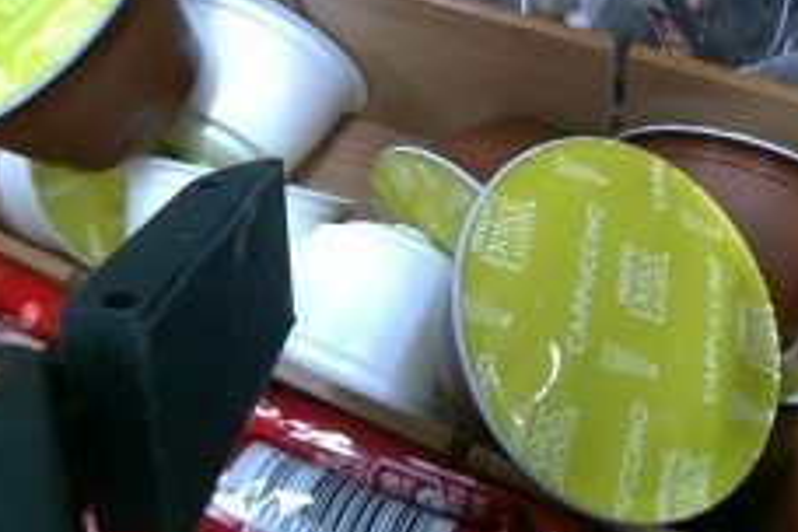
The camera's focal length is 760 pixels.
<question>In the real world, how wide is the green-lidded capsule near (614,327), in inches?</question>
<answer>1.7</answer>
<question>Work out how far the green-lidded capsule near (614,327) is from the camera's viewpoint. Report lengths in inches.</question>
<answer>3.6</answer>
